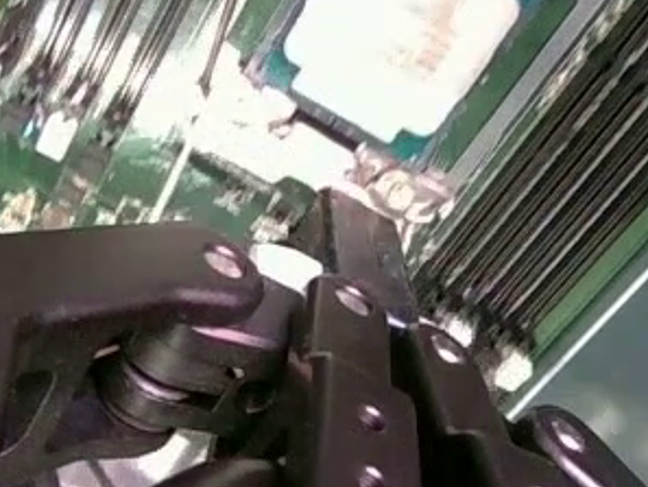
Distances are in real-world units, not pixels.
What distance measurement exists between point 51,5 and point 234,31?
4.3cm

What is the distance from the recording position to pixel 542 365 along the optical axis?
256mm

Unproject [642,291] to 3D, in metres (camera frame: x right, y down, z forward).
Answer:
(0.085, 0.013, 0.235)

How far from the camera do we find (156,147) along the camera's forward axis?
0.741 feet

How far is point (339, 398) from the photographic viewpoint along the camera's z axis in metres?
0.095

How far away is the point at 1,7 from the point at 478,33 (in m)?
0.106

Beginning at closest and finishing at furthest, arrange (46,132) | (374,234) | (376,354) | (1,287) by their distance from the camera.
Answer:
(1,287), (376,354), (374,234), (46,132)

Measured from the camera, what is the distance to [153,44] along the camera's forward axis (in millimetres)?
211

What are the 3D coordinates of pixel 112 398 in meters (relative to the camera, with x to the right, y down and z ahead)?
(-0.028, 0.020, 0.111)

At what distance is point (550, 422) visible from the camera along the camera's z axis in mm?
126

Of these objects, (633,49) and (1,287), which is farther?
(633,49)

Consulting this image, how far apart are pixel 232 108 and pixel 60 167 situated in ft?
0.167

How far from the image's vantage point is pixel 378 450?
9.0 centimetres

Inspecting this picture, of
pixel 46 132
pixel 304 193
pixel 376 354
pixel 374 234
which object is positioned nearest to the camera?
pixel 376 354

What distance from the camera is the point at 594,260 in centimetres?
24.0

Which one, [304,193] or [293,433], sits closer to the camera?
[293,433]

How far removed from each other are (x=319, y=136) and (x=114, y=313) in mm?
128

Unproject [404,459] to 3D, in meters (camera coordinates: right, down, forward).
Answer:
(0.009, 0.023, 0.091)

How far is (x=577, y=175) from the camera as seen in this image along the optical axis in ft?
0.749

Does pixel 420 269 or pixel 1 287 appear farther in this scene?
pixel 420 269

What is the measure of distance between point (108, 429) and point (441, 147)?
13.9 centimetres

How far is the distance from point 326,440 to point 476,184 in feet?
0.501

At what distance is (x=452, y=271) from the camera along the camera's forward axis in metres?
0.240
